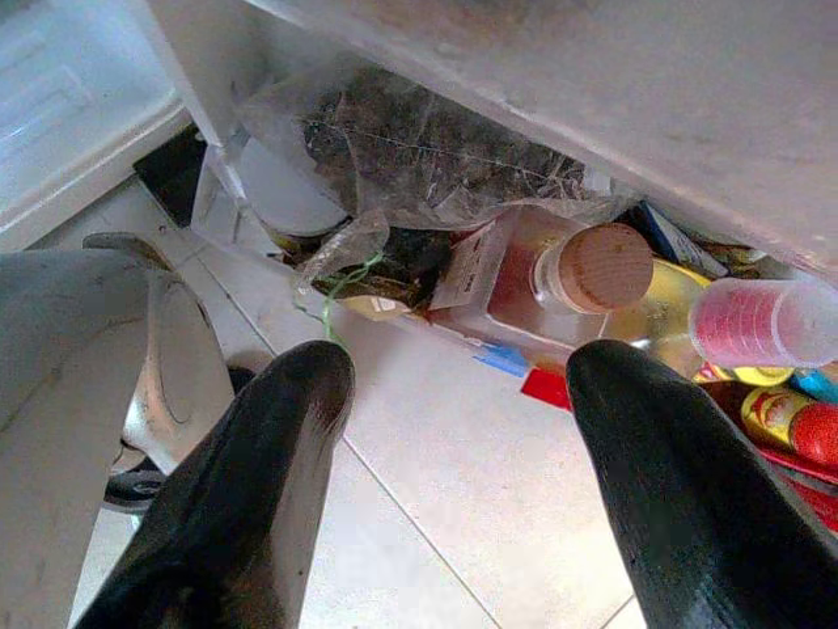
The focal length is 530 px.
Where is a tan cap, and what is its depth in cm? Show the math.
Location: (606, 261)
Opposite edges: (561, 281), (651, 253)
Span in pixels = √((651 − 561)² + (281 − 253)²) = 94 px
Real span ≈ 3.4 cm
Depth = focal length × real span / span in pixels = 530 × 3.4 / 94 = 19.2 cm
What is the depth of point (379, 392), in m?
0.608
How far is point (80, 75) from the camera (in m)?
0.453
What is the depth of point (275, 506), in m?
0.061
